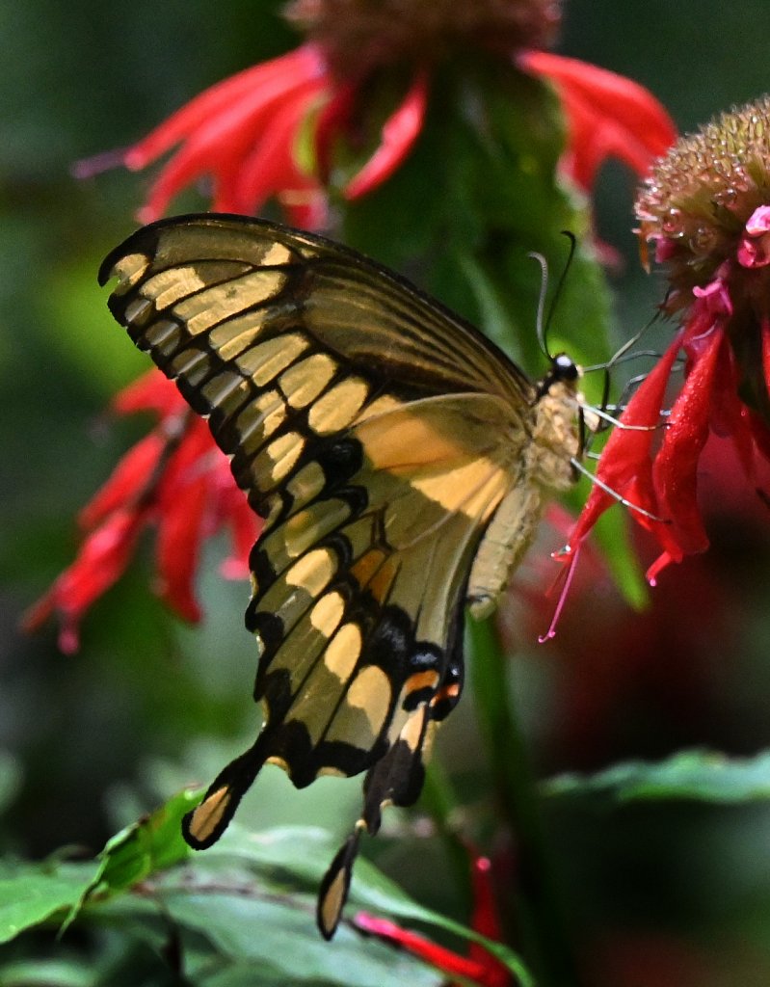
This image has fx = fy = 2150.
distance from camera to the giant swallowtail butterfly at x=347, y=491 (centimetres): 21.5
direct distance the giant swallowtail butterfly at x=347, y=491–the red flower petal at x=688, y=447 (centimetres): 3.8
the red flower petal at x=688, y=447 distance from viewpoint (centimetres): 19.3
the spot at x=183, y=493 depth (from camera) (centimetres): 24.0
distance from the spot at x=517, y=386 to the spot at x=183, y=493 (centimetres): 4.5
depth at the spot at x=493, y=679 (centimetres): 22.2
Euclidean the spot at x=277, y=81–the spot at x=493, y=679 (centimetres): 7.6
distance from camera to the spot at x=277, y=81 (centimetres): 25.0
